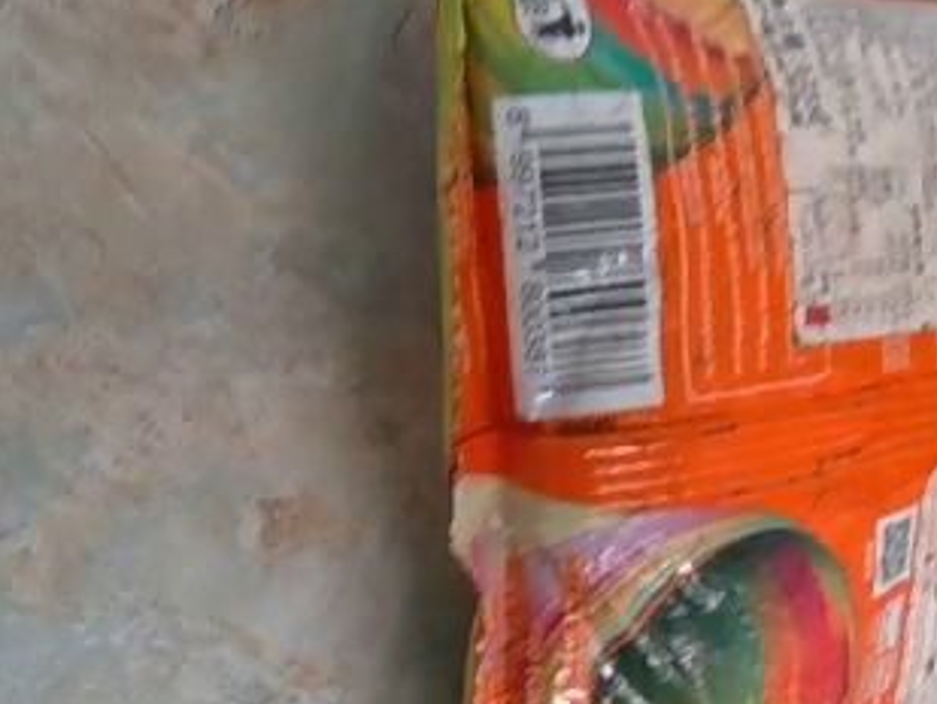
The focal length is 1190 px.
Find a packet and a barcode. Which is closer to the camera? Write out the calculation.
Packet: at (795, 511), depth: about 15.5 cm
Barcode: at (571, 150), depth: about 13.3 cm
Compare the depths: 13.3 < 15.5
Closer to the camera: barcode
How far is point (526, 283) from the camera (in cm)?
13.4
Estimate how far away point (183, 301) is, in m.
0.128
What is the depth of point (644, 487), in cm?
14.2
